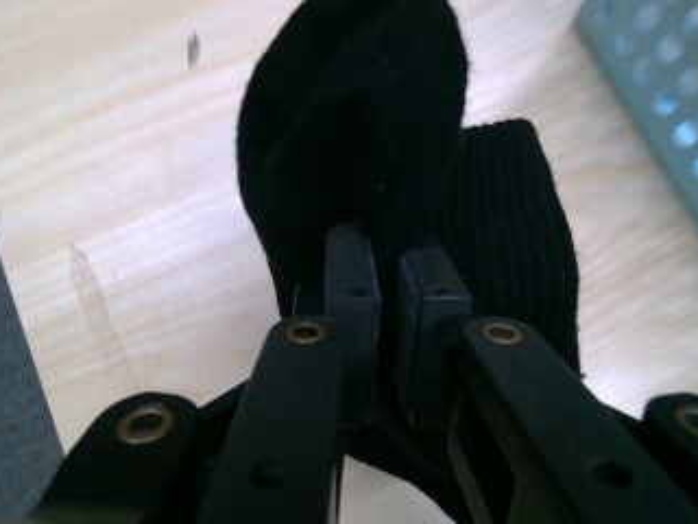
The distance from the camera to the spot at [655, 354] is 19 cm.
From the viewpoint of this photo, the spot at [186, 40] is 22 cm away.
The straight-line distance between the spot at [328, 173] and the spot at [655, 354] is 17 cm.
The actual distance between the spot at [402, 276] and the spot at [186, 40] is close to 18 cm.
